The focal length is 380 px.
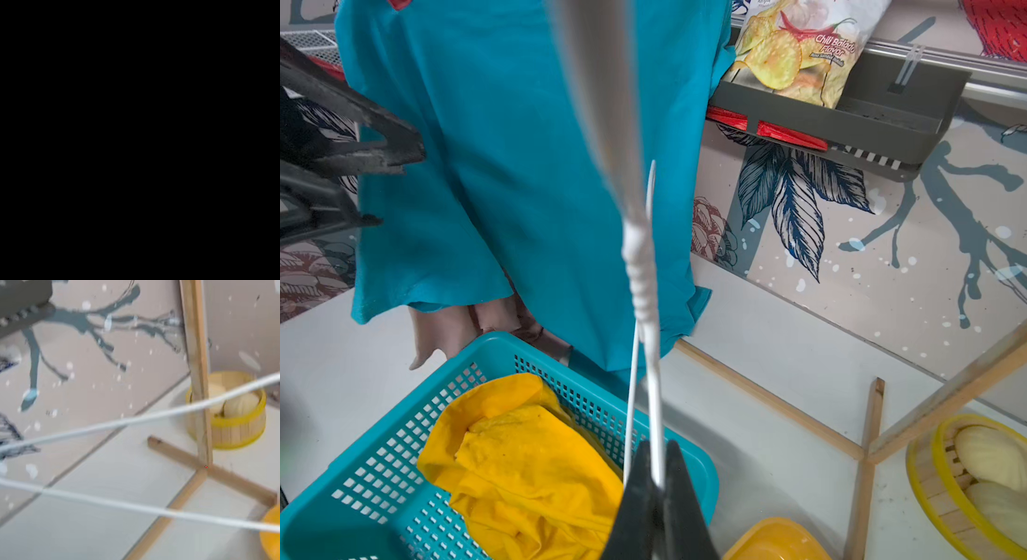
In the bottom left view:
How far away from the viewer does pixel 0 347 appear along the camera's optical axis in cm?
65.8

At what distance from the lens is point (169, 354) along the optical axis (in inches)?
36.82

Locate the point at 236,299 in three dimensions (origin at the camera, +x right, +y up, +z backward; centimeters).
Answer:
(21.7, 25.2, -79.6)

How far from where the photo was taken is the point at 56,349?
0.728 meters

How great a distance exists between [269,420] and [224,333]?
0.776ft

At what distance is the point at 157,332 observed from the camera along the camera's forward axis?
894mm

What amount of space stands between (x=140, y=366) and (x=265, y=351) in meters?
0.290

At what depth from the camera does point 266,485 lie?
25.01 inches

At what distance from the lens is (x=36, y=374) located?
0.716m

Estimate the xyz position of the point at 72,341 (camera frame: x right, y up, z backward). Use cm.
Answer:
(-12.1, 14.3, -74.7)

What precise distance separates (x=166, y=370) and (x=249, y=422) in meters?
0.312

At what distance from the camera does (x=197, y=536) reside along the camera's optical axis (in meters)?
0.591

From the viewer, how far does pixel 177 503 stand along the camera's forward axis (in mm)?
641

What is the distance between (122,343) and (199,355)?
1.101 feet

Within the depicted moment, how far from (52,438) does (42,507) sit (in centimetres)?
12.3

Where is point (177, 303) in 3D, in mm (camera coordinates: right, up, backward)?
(96, 271, -909)

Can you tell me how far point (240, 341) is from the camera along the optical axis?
853 millimetres
